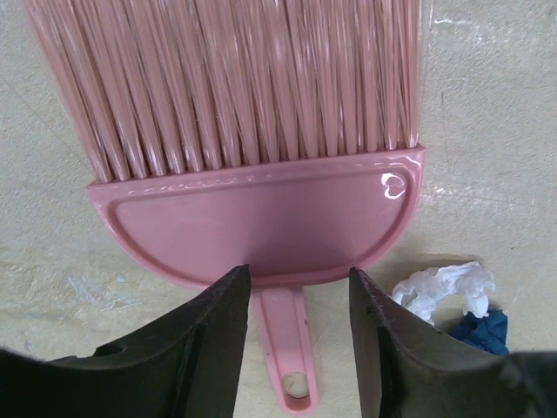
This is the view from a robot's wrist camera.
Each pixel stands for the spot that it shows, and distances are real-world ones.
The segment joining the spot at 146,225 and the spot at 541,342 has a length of 185 millimetres.
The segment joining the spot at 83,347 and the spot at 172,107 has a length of 127 millimetres.
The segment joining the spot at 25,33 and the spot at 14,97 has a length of 23 millimetres.
